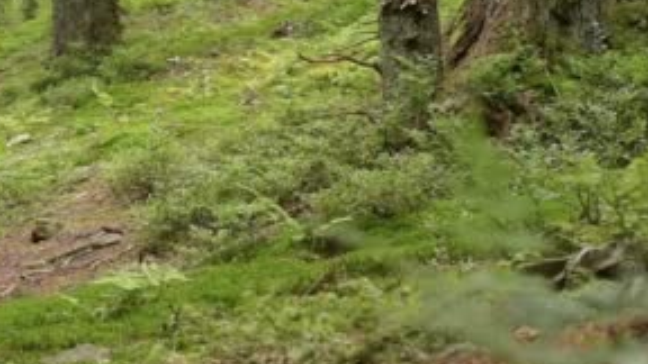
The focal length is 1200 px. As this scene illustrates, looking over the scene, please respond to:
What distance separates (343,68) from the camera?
12.4 m

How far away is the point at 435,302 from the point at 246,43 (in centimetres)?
1317

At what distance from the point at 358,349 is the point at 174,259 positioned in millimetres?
4262

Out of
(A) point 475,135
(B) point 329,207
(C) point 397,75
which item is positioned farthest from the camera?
(C) point 397,75

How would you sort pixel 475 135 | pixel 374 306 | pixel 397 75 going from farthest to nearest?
pixel 397 75 > pixel 374 306 > pixel 475 135

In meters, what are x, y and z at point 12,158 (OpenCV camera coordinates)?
(-3.41, -0.27, 12.99)

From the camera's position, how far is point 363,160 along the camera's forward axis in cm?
803

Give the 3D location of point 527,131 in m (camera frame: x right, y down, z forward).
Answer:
(1.18, -0.29, 7.26)

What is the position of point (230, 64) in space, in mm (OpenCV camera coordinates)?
(-1160, -1463, 15023)

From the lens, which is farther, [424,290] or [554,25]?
[554,25]

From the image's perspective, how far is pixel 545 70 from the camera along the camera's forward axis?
26.4 feet

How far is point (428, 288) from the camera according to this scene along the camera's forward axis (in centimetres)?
359

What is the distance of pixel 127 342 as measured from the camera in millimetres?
6041

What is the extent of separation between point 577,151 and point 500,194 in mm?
3933

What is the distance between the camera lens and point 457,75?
8428 mm

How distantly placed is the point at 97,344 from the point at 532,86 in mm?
3432

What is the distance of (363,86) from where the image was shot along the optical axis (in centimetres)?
1103

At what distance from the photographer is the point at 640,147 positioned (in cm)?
696

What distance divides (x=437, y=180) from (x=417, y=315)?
3723 mm

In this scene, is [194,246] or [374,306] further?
[194,246]

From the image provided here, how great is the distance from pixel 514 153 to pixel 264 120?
13.3 ft

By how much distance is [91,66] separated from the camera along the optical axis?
1579 centimetres
